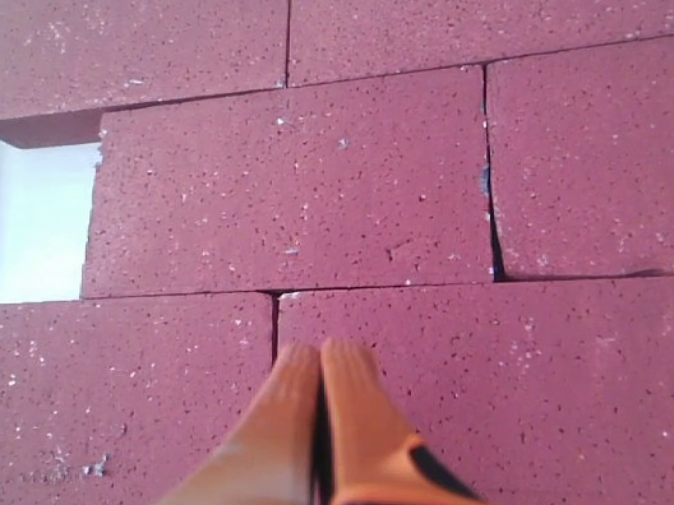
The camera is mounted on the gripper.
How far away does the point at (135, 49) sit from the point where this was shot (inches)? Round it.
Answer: 16 inches
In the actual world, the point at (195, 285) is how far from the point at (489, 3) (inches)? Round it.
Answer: 9 inches
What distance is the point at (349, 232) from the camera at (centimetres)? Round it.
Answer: 33 centimetres
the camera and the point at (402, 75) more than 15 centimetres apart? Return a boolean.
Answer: true
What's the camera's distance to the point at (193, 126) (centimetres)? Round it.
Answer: 38 centimetres
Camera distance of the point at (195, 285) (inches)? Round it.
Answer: 14 inches
